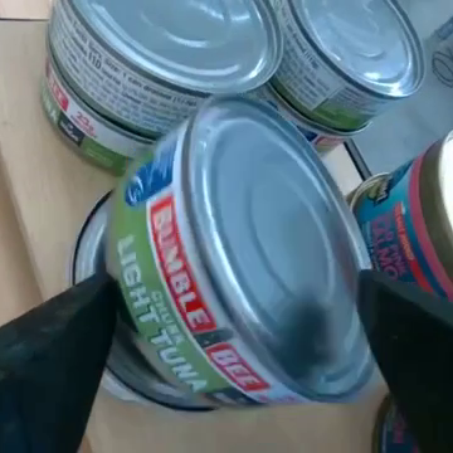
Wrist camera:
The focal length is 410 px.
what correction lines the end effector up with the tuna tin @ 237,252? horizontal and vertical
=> 2 mm to the left, then 19 mm up
